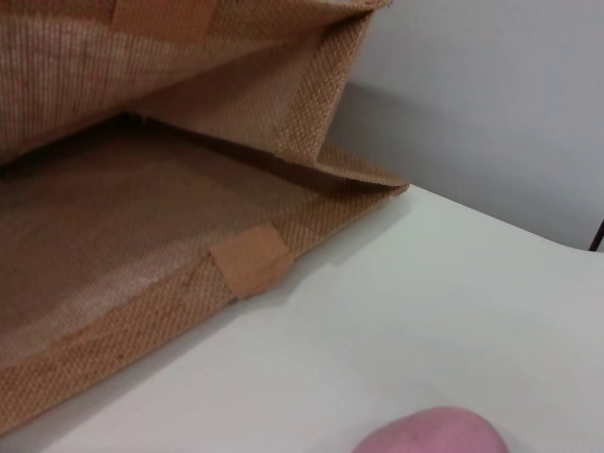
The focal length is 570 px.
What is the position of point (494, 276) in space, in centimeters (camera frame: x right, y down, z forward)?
(9.9, 2.6, 30.5)

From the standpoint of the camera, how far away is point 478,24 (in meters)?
0.33

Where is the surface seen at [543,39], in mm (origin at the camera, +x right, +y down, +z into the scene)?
(126, -101, 310)

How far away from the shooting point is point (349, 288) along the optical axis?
0.29 m

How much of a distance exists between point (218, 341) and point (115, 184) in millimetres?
138

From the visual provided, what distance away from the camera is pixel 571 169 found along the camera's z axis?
0.34 m

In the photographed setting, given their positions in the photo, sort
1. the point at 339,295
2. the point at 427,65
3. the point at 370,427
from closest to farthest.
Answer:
the point at 370,427, the point at 339,295, the point at 427,65

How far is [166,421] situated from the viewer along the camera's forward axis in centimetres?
23.5

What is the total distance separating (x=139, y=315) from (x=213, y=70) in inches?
5.30

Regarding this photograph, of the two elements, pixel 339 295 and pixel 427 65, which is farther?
pixel 427 65

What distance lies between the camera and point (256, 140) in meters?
0.31

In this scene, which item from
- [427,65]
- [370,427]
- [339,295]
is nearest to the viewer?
[370,427]

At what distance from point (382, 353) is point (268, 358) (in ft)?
0.17

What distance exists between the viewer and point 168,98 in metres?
0.34

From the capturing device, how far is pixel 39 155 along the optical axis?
375mm

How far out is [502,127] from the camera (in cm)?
35.2

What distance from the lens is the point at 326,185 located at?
352 mm

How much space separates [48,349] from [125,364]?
3.5 centimetres

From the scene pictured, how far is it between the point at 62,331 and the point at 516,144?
275 millimetres

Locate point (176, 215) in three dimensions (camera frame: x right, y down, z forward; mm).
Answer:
(-76, -7, 328)

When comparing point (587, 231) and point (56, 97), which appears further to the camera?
point (587, 231)

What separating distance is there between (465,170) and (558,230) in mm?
69

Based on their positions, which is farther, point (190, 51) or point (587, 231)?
point (587, 231)
